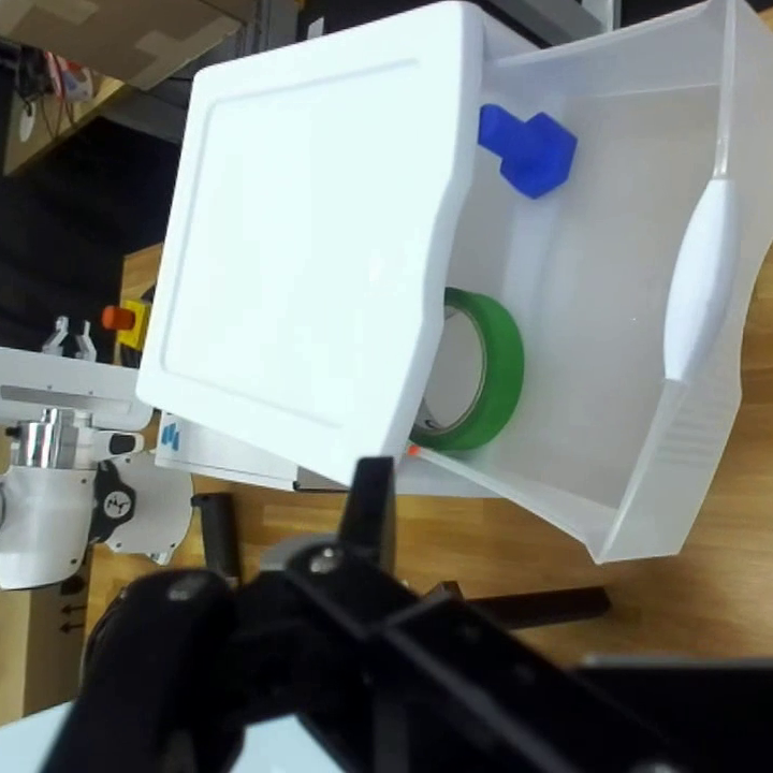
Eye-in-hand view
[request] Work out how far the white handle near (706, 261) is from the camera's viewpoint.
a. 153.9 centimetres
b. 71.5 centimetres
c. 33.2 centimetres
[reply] c.
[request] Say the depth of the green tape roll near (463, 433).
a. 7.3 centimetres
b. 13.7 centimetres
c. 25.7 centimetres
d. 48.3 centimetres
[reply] d.
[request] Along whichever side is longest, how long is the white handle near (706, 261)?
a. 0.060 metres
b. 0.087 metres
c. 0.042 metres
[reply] b.
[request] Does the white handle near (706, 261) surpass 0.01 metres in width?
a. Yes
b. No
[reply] a.
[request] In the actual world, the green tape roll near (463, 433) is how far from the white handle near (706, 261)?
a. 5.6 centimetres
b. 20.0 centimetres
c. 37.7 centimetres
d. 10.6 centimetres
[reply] b.
